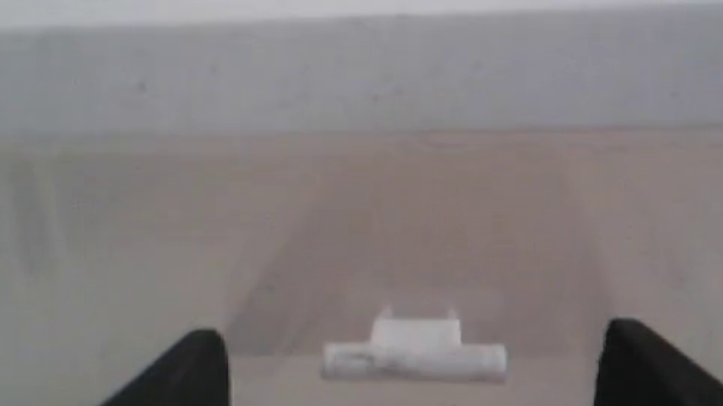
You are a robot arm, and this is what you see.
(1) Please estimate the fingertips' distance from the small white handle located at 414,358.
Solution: 0.3 centimetres
